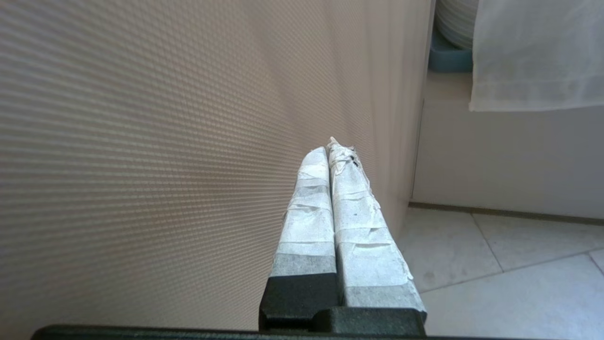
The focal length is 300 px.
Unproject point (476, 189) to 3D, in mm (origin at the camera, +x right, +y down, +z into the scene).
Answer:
(398, 40, 699)

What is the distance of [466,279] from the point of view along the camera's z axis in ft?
2.39

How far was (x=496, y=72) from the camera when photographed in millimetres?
461

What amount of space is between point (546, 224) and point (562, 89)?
0.47 meters

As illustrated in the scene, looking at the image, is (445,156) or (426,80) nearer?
(426,80)

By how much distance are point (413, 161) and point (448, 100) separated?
18.3cm

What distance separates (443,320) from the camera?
0.69 meters

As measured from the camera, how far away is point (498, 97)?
1.532 ft

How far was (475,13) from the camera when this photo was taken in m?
0.44

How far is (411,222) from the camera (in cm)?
83.6

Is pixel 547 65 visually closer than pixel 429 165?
Yes

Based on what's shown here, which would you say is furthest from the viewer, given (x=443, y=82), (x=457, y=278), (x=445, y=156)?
(x=457, y=278)

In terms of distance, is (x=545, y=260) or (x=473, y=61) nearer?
(x=473, y=61)

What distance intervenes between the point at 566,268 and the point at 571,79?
49.5 cm

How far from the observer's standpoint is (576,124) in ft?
1.56

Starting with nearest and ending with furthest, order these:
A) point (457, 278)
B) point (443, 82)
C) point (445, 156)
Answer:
point (443, 82), point (445, 156), point (457, 278)

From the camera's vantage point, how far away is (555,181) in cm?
61.0

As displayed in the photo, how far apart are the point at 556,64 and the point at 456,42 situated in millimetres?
142

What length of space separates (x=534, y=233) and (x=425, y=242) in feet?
0.86

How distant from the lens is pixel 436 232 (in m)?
0.81

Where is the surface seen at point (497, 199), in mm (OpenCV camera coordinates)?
(458, 63, 716)

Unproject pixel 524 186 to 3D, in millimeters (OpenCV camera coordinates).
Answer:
(476, 31, 651)

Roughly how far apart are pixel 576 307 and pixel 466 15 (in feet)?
2.15
